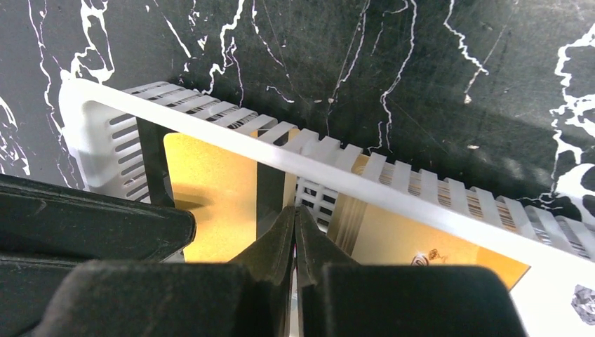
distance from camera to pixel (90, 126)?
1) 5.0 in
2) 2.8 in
1)
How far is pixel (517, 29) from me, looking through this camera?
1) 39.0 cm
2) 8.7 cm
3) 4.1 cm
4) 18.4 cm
2)
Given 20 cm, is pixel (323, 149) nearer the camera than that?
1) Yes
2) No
1)
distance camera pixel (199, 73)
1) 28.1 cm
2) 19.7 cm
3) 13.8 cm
3)
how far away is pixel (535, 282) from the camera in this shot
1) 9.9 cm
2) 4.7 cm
1)
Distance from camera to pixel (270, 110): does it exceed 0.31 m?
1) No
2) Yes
1)
